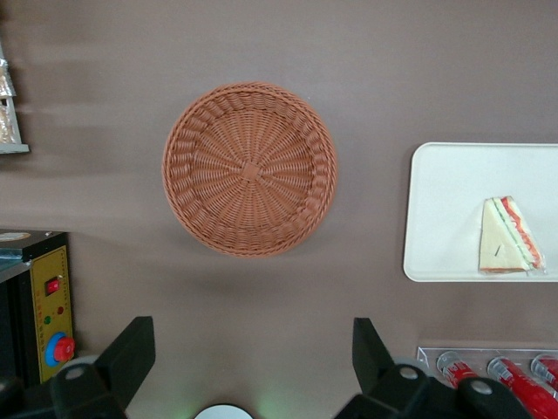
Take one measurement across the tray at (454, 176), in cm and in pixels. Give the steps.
True size: about 26.6 cm
Endpoints: (480, 144), (480, 281)
Apparent size = 281 - 144 = 137 px
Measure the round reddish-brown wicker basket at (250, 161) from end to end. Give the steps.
True size: about 29.0 cm
Endpoints: (249, 82), (249, 257)
Apparent size = 257 - 82 = 175 px
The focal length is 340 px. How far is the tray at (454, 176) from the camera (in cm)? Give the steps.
Depth = focal length * true size / apparent size = 340 * 26.6 / 137 = 66.0 cm
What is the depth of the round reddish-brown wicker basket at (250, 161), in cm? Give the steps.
Depth = focal length * true size / apparent size = 340 * 29.0 / 175 = 56.3 cm
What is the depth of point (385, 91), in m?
0.600
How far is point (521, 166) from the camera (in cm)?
62.6
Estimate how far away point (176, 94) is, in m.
0.595
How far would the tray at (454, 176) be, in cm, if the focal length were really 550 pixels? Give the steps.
Depth = focal length * true size / apparent size = 550 * 26.6 / 137 = 106.8 cm
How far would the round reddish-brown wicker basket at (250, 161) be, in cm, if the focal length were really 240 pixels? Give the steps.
Depth = focal length * true size / apparent size = 240 * 29.0 / 175 = 39.8 cm
